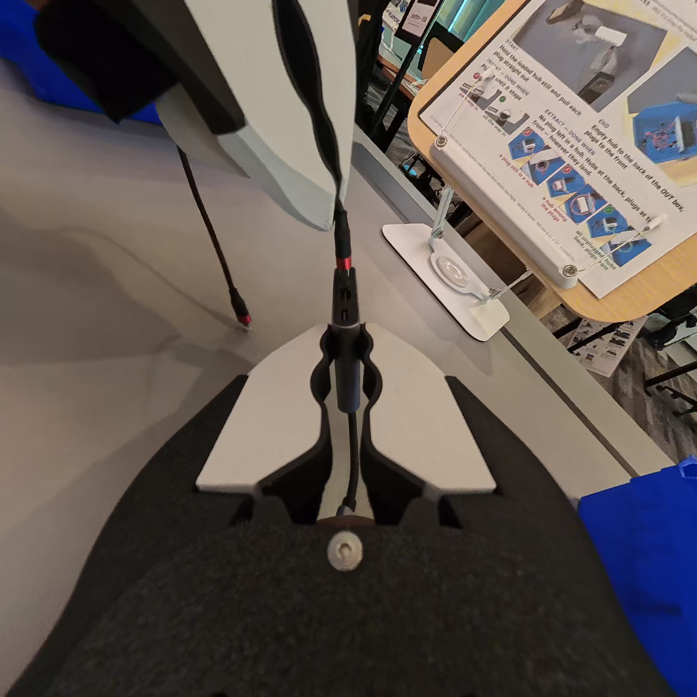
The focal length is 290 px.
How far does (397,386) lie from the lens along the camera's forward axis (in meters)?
0.090

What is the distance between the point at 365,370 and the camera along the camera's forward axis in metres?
0.102

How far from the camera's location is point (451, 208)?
100.06 inches

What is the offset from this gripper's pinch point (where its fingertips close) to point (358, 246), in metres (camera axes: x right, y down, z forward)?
(0.013, -0.121, 0.232)

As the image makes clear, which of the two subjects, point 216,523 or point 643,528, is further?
point 643,528

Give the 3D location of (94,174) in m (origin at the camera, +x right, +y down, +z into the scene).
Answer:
(-0.201, -0.138, 0.231)

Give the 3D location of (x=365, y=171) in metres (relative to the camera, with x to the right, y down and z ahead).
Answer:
(0.032, -0.330, 0.545)

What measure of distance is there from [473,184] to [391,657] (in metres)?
0.366

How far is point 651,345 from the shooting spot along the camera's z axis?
15.763 feet

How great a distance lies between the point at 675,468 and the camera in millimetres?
253

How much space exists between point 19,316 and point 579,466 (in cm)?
51.5

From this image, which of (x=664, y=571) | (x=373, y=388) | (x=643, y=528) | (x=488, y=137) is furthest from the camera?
(x=488, y=137)

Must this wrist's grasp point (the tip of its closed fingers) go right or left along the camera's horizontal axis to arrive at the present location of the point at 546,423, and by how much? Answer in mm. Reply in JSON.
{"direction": "right", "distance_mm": 249}

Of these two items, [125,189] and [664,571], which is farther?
[125,189]

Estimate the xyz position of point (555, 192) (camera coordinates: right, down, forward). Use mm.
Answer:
(212, -160, 300)

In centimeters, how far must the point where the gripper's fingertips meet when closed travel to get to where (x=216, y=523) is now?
10.0

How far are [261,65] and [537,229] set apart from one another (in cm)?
32.0

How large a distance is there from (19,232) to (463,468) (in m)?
0.272

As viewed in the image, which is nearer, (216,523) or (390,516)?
(216,523)

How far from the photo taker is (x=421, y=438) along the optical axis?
7.4 cm

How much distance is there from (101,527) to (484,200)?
390 mm

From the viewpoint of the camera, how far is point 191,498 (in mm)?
60

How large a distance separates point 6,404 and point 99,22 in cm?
15.7

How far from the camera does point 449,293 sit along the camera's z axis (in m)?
0.428

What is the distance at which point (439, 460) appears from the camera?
0.068 m

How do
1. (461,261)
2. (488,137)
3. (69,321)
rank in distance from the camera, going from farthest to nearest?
(461,261) → (488,137) → (69,321)

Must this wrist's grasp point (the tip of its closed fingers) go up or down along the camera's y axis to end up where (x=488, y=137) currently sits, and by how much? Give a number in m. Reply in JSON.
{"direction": "up", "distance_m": 0.219}
